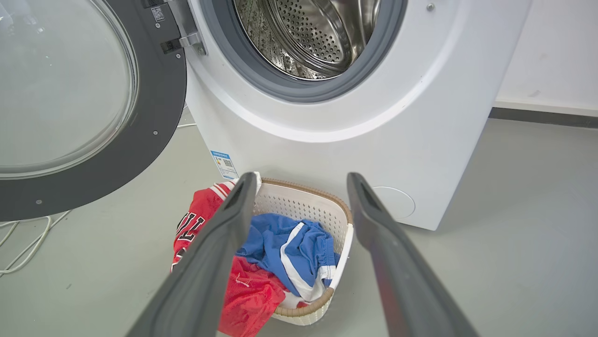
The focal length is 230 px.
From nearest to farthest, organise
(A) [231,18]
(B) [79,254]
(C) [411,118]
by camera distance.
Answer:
(C) [411,118] → (A) [231,18] → (B) [79,254]

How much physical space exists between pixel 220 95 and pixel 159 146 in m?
0.169

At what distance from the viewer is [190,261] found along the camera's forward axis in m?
0.068

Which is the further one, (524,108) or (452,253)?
(524,108)

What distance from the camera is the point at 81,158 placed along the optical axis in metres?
0.393

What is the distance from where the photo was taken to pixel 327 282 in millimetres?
436

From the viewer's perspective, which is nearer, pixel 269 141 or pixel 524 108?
pixel 269 141

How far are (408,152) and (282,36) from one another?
0.586m

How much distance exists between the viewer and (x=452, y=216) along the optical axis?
570 millimetres

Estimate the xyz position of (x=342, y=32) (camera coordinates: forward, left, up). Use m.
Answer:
(0.678, -0.135, 0.397)

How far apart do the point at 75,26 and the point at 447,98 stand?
21.50 inches

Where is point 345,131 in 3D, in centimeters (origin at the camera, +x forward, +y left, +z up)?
(44.6, -9.4, 6.9)

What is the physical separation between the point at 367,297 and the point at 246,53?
553mm

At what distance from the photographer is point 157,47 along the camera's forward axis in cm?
40.1

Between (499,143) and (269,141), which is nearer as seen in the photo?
(269,141)

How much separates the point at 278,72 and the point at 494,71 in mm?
357

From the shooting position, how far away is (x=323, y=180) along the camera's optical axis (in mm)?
551

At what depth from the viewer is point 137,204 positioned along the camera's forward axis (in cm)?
77.2

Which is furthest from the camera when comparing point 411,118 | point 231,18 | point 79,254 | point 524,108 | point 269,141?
point 524,108

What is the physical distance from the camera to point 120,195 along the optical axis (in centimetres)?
81.8

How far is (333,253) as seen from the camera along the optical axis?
0.465 metres

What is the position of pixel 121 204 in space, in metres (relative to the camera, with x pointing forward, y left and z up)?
(0.785, 0.602, -0.130)
